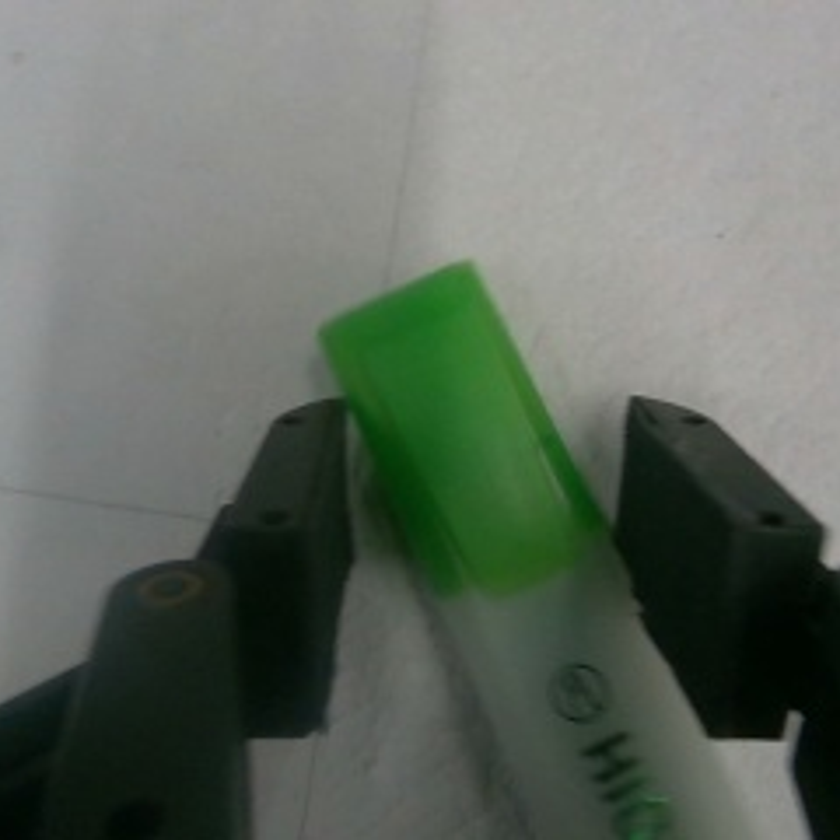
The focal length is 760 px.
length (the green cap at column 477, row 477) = 3.8 cm.
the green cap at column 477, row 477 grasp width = 2.1 cm.
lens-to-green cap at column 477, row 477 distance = 8.9 cm.
